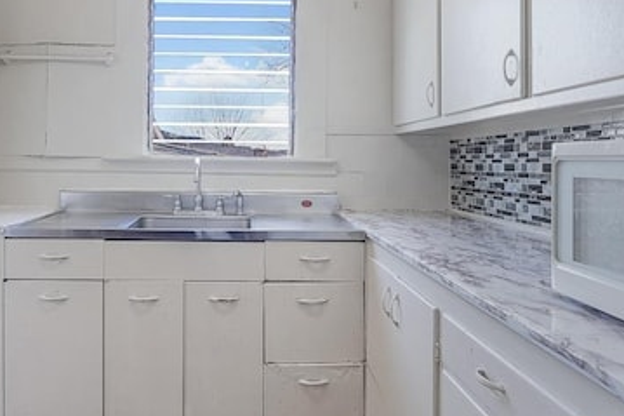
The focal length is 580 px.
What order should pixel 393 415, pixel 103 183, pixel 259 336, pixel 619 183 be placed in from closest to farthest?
pixel 619 183
pixel 393 415
pixel 259 336
pixel 103 183

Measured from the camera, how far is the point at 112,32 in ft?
8.70

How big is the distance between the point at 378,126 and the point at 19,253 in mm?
1714

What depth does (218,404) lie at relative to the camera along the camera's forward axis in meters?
2.21

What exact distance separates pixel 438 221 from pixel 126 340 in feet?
4.34

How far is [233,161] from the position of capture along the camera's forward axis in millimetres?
2765

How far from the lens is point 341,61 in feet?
9.21

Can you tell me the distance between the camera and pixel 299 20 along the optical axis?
2759 mm

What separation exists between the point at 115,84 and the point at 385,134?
1.34 meters

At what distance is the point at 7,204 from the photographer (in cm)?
265

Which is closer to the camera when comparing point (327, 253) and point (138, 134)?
point (327, 253)

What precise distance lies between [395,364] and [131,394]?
3.32 feet

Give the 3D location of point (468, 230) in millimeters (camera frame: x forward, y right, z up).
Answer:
(2184, 552, -74)

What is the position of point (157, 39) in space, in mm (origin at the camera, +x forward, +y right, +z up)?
(2716, -761, 829)

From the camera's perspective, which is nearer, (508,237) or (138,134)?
(508,237)

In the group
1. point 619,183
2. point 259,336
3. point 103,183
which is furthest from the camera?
point 103,183

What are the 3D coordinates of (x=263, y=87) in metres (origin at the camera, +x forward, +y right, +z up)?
(2.80, -0.24, 0.59)

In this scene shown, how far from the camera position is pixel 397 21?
2.64 metres

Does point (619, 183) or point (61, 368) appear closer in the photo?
point (619, 183)

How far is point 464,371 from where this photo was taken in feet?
4.23

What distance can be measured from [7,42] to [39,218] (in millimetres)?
945

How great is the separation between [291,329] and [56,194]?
1.34 m

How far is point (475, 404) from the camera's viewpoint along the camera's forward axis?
48.7 inches
